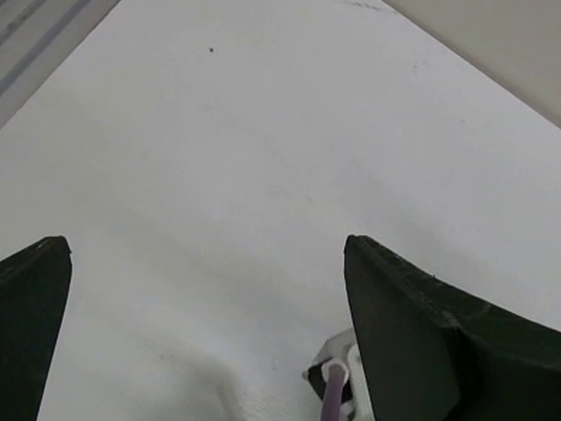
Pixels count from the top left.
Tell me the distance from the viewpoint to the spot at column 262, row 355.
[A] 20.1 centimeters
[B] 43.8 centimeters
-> [B] 43.8 centimeters
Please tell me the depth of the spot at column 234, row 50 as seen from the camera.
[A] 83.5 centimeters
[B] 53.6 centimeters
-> [B] 53.6 centimeters
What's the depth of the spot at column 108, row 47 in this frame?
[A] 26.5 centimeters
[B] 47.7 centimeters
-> [B] 47.7 centimeters
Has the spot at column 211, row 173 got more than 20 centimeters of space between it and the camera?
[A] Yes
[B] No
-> [A] Yes
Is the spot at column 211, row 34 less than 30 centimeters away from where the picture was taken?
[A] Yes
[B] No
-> [B] No
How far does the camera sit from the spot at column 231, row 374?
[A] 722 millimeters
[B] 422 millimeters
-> [B] 422 millimeters
